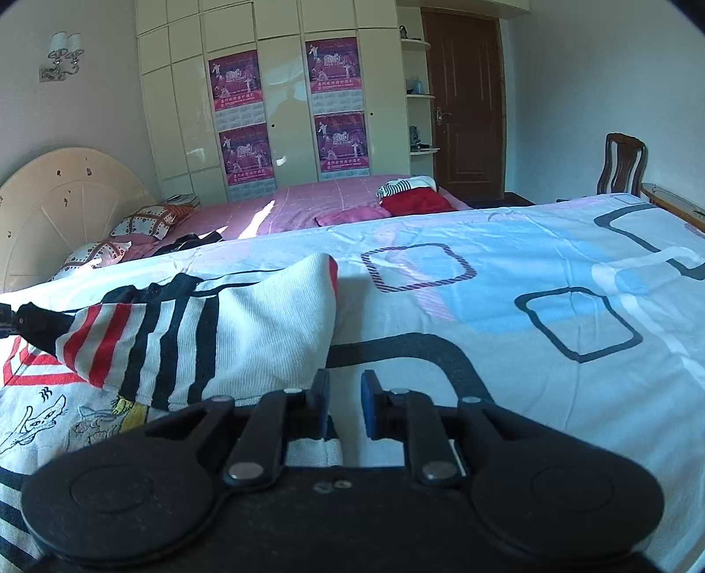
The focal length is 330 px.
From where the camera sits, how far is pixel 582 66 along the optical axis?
152.5 centimetres

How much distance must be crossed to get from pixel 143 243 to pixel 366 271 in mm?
1522

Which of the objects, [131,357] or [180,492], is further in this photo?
[131,357]

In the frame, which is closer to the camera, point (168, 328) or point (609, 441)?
point (609, 441)

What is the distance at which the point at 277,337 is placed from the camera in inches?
10.10

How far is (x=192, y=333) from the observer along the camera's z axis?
0.27 meters

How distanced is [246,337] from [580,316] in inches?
12.12

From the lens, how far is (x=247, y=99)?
2074 millimetres

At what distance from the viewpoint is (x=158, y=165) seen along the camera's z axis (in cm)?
222.6

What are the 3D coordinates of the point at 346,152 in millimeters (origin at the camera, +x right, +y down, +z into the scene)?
(-4, -1167, 2407)

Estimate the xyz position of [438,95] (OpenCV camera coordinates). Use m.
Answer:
(0.861, -1.938, 2.592)

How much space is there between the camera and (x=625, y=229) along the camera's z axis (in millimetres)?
409

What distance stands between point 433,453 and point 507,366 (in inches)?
7.70

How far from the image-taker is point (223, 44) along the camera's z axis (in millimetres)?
1785

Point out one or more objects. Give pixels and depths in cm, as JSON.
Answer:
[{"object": "bedsheet", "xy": [529, 247], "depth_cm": 38.2}]

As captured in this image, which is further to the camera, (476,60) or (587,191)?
(476,60)

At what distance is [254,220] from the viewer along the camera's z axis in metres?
1.58

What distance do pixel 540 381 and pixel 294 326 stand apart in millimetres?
199
